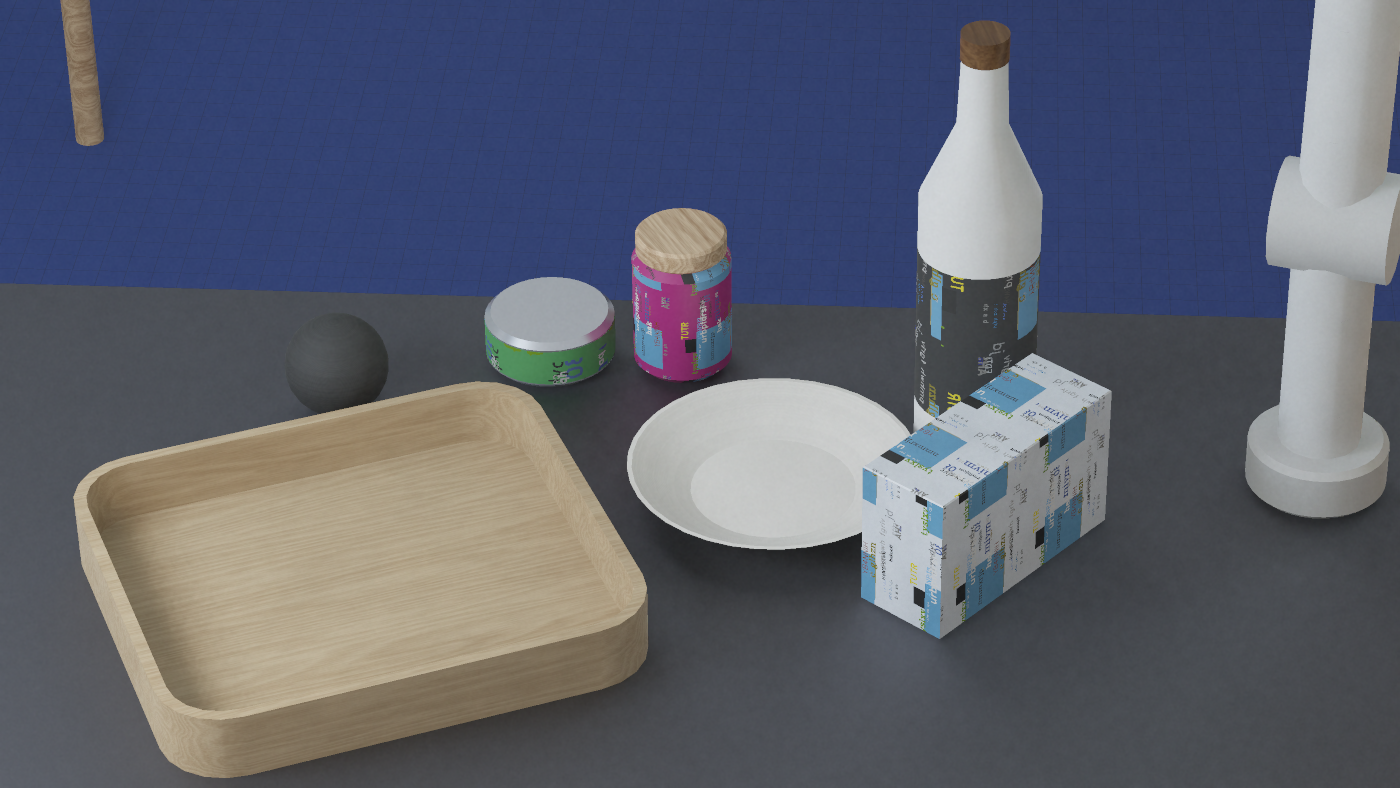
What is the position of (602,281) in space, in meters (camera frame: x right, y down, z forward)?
(-0.092, -0.106, 4.019)

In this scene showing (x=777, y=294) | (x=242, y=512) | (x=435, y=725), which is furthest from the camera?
(x=777, y=294)

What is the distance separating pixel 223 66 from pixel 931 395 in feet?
6.026

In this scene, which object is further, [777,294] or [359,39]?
[359,39]

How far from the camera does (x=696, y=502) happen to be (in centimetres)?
265.9

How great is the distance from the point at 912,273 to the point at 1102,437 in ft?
4.686

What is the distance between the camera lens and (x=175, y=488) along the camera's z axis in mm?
2656

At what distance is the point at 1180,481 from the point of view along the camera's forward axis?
2.679 meters

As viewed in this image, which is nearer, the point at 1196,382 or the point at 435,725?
the point at 435,725

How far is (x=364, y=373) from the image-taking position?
271.1cm

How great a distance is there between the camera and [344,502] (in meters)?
2.665

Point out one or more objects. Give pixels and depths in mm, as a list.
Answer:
- bottle (976, 239): 2581 mm
- box (984, 494): 2523 mm

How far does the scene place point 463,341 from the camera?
9.240 feet

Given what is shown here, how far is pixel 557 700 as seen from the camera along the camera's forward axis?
2507 mm

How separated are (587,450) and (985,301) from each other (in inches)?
11.17

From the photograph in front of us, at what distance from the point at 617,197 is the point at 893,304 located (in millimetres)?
324

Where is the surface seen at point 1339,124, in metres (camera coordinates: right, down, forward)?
(0.376, -0.158, 2.506)

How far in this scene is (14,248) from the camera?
4.078m
